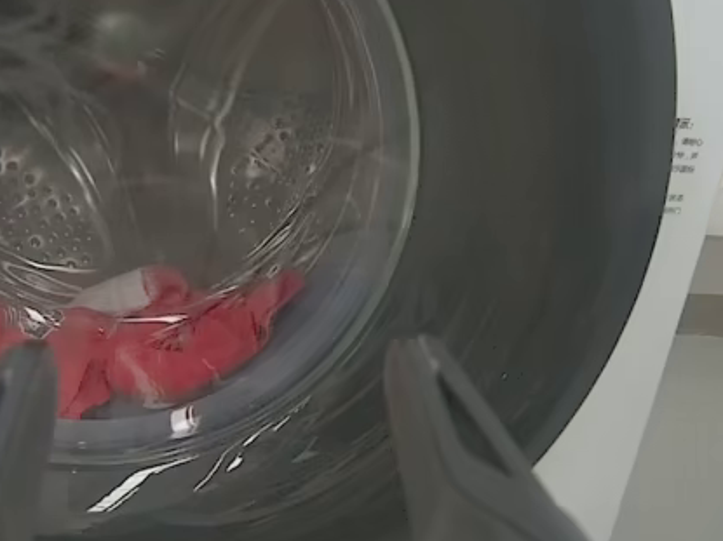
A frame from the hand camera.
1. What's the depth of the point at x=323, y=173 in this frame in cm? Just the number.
42.8
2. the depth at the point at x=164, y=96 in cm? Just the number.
42.2
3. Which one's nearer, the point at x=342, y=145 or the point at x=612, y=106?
point at x=612, y=106
